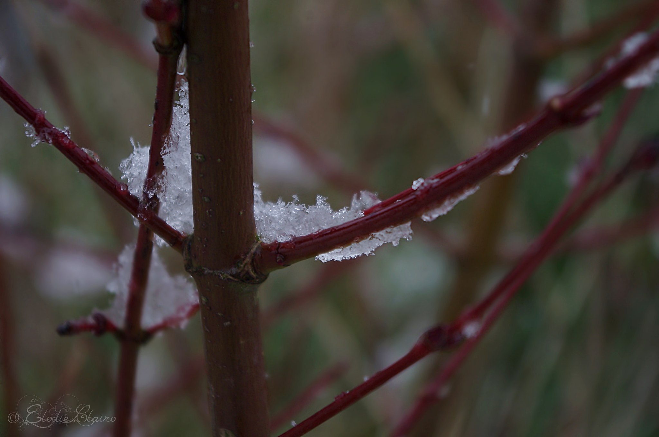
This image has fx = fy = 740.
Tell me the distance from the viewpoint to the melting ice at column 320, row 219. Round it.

About 11 cm

